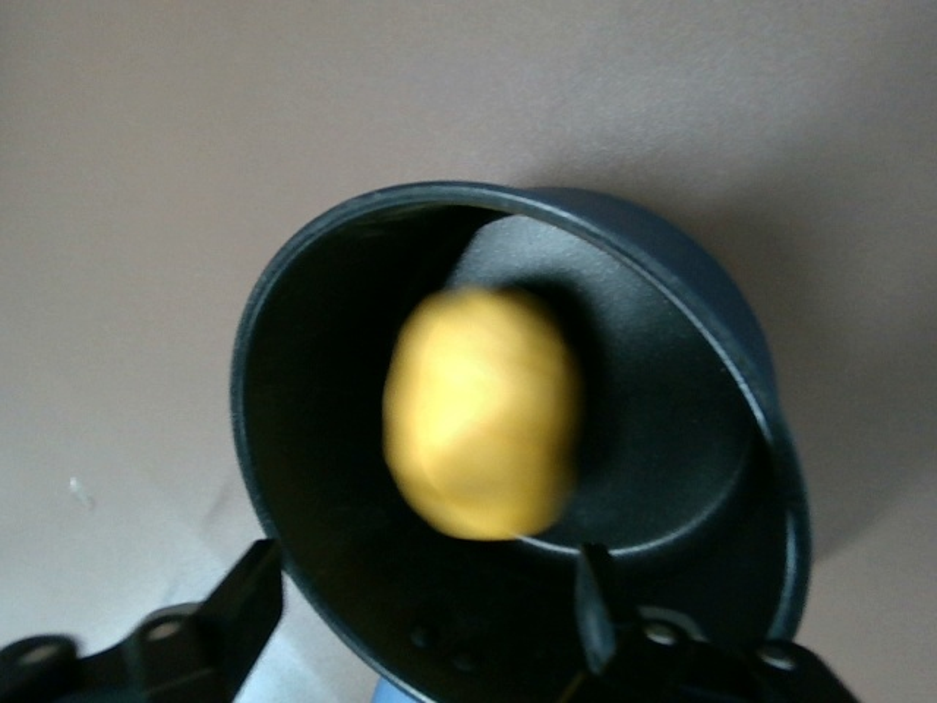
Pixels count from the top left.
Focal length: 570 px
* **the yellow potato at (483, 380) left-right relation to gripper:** Right.
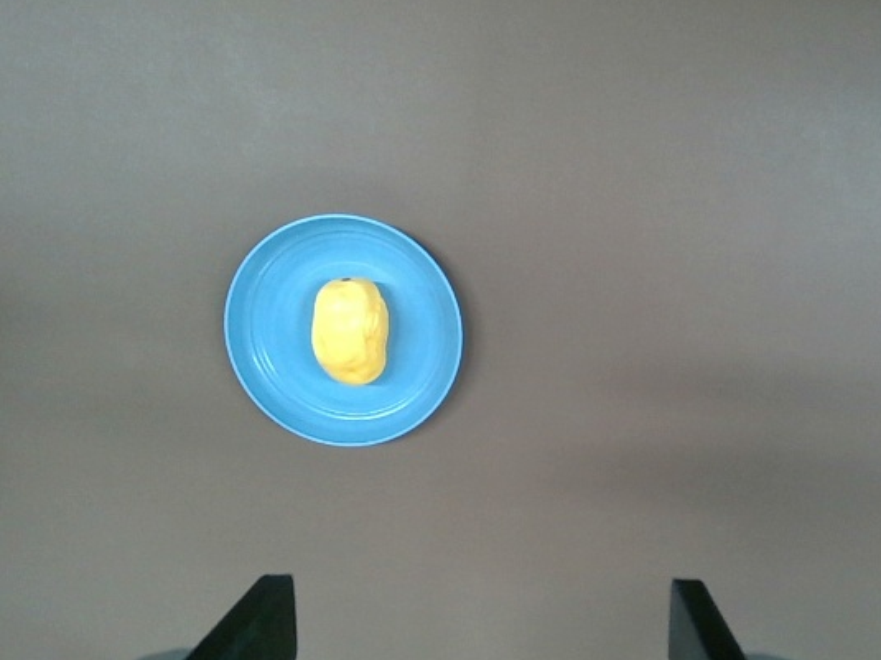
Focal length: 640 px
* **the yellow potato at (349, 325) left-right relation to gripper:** Left.
